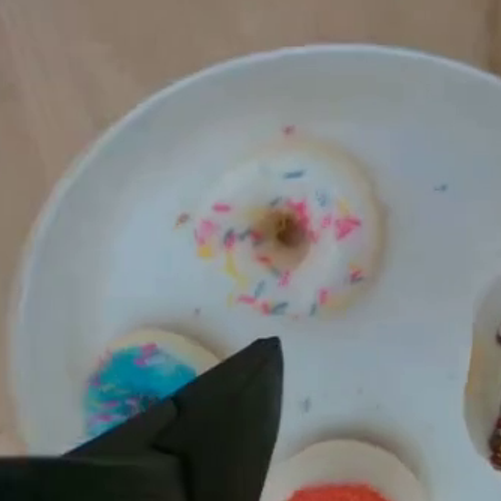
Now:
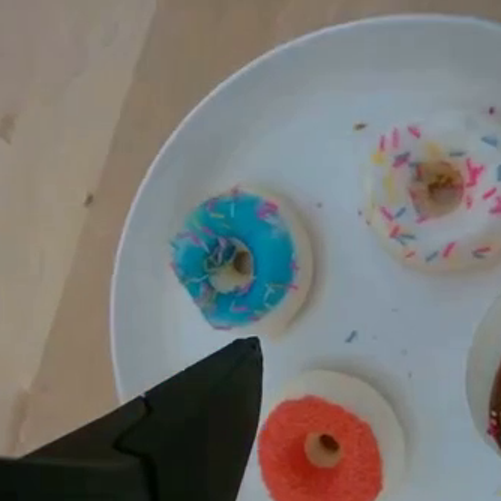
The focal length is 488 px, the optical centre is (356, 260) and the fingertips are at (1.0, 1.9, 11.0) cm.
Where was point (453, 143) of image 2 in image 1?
[265, 193]
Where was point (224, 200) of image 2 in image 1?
[105, 368]
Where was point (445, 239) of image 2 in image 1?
[314, 287]
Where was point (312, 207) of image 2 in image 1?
[192, 316]
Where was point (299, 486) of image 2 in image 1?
out of view
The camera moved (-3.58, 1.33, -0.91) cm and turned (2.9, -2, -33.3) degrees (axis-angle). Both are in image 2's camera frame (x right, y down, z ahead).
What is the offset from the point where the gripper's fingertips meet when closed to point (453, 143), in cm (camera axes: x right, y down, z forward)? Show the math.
Match in image 1: (265, 193)
Lens distortion: small
Without the rotation = (265, 193) rotated by (-2.9, 2, 33.3) degrees = (326, 183)
Disparity in x = 326 − 453 = -127 px
Pixels from centre = 326 − 356 = -30 px
Depth = (focal length × move right − pixels from centre × move ahead) / disparity = (488 × (-3.58) − (-30) × (-0.91)) / (-127) = (-1747.04 − 27.3) / (-127) = -1774.34 / (-127) = 14.0 cm
Right of the camera = (x − centre x) × depth / focal length = (453 − 356) × 14.0 / 488 = 2.8 cm
Down from the camera = (y − centre y) × depth / focal length = (143 − 260) × 14.0 / 488 = -3.4 cm
From the fingertips = (right, down, depth) − fingertips = (2.8, -3.4, 14.0) − (1.0, 1.9, 11.0) = (1.8, -5.3, 3.0) cm
Would the fingertips close on that exact spot? no
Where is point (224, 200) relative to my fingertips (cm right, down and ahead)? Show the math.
Match in image 1: (105, 368)
Lens distortion: small
Without the rotation = (105, 368) rotated by (-2.9, 2, 33.3) degrees = (100, 241)
Disparity in x = 100 − 224 = -124 px
Pixels from centre = 100 − 356 = -256 px
Depth = (focal length × move right − pixels from centre × move ahead) / disparity = (488 × (-3.58) − (-256) × (-0.91)) / (-124) = (-1747.04 − 232.96) / (-124) = -1980 / (-124) = 16.0 cm
Right of the camera = (x − centre x) × depth / focal length = (224 − 356) × 16.0 / 488 = -4.3 cm
Down from the camera = (y − centre y) × depth / focal length = (200 − 260) × 16.0 / 488 = -2.0 cm
From the fingertips = (right, down, depth) − fingertips = (-4.3, -2.0, 16.0) − (1.0, 1.9, 11.0) = (-5.3, -3.9, 5.0) cm
Would the fingertips close on that exact spot? no
